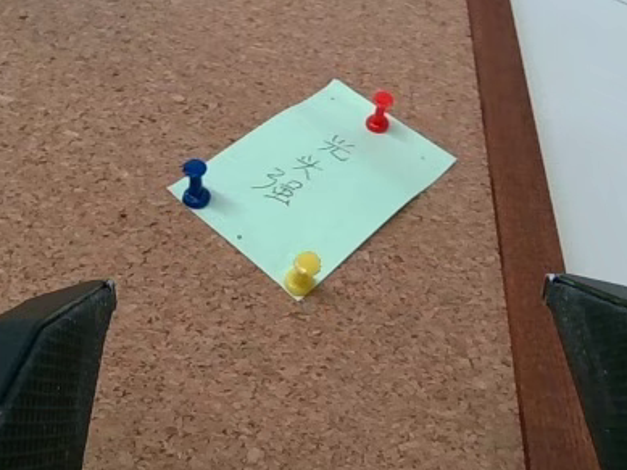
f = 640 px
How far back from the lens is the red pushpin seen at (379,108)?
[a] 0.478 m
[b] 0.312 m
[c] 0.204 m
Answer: [c] 0.204 m
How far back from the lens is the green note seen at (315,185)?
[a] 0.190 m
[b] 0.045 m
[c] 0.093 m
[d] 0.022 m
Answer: [a] 0.190 m
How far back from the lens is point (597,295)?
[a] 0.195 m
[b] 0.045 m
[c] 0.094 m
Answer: [c] 0.094 m
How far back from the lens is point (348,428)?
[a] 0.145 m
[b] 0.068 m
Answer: [a] 0.145 m
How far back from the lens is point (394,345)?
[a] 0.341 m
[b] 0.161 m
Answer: [b] 0.161 m
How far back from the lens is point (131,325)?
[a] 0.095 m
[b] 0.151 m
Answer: [b] 0.151 m
